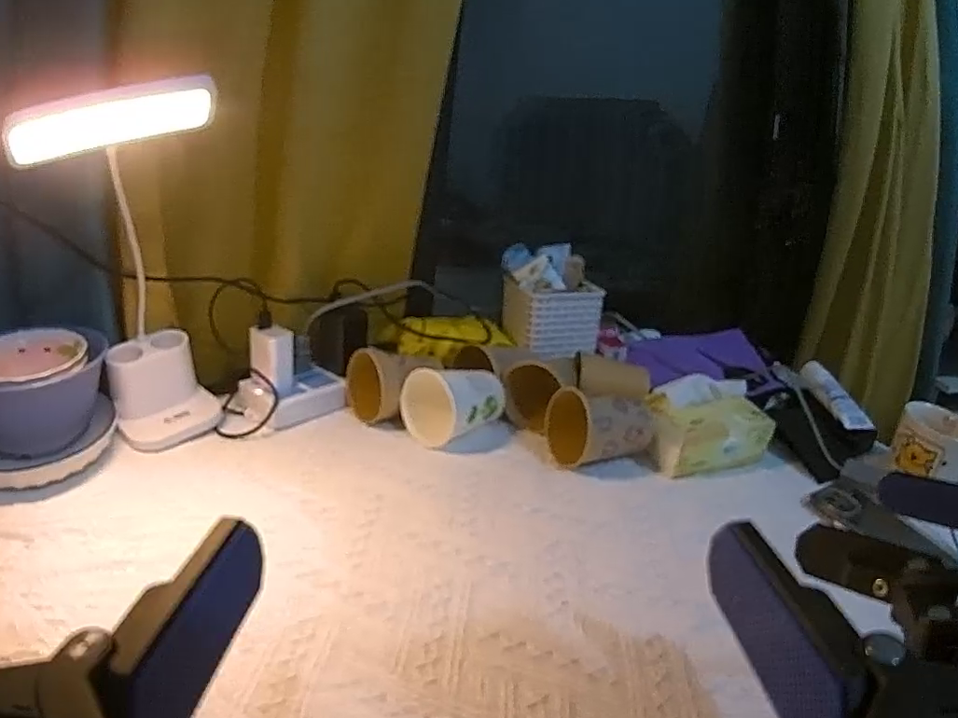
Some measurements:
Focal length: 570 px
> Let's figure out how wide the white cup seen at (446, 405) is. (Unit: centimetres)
Something like 6.5 centimetres.
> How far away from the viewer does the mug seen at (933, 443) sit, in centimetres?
45.0 centimetres, roughly.
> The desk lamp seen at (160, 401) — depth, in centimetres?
It's 49.2 centimetres away.
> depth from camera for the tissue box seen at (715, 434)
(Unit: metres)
Its depth is about 0.506 metres.
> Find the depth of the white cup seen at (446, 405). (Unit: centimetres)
Close to 51.7 centimetres.
